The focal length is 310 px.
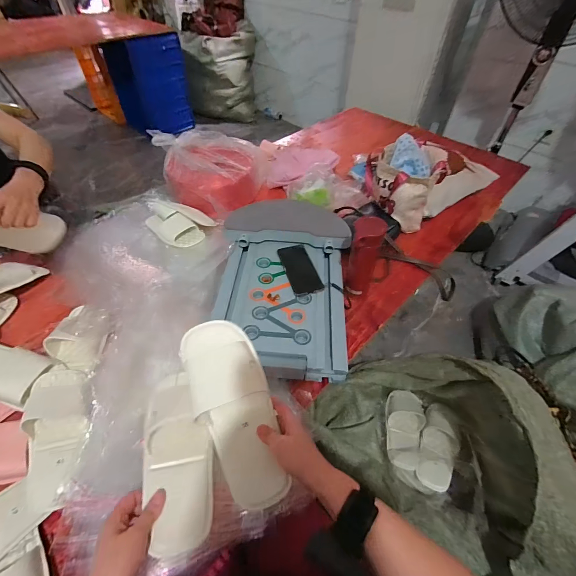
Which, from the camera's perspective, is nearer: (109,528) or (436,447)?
(109,528)

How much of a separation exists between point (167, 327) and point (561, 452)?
0.82 metres

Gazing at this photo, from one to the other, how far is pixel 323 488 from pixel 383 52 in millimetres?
2216

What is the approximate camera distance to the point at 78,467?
1.574ft

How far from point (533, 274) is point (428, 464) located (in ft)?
4.55

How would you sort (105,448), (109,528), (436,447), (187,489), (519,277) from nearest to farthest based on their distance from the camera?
(109,528) → (187,489) → (105,448) → (436,447) → (519,277)

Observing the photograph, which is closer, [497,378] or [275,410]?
[275,410]

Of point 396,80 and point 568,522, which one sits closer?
point 568,522

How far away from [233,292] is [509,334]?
3.777ft

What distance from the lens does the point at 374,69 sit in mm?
1874

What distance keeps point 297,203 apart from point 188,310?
42.1cm

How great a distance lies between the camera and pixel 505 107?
5.823 ft

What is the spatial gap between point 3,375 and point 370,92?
2260 mm

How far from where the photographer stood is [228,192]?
999 millimetres

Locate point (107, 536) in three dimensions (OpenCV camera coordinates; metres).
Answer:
(-0.216, 0.297, 0.365)

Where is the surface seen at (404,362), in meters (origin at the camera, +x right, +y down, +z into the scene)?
(0.331, 0.210, 0.863)

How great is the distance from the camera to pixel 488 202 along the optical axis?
123.7cm

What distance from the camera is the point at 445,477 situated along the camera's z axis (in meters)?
0.87

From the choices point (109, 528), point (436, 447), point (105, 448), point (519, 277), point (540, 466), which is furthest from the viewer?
point (519, 277)

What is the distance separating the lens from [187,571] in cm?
43.1

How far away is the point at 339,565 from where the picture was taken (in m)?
0.36

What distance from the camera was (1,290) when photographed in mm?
739

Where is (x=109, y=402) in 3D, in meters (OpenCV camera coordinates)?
(-0.311, 0.199, 0.533)
